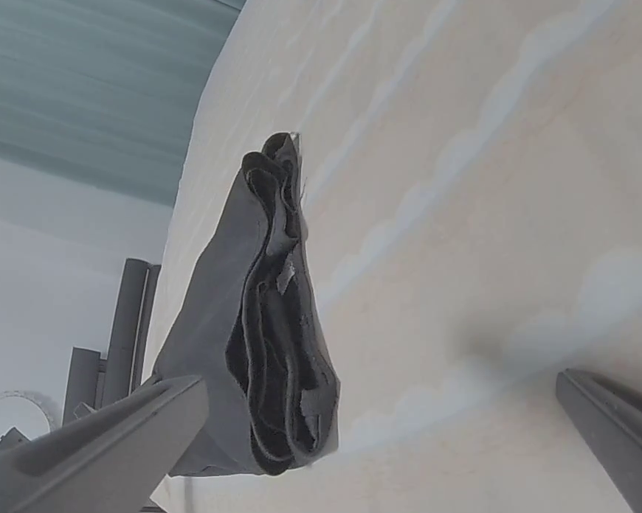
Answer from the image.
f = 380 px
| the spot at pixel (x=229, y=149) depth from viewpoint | 21.3 inches |
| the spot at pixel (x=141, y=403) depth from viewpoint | 3.2 inches |
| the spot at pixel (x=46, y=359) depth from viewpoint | 88.4 inches |
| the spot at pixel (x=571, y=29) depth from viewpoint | 3.6 inches |
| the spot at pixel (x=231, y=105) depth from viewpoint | 25.6 inches |
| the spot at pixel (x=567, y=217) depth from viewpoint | 3.6 inches |
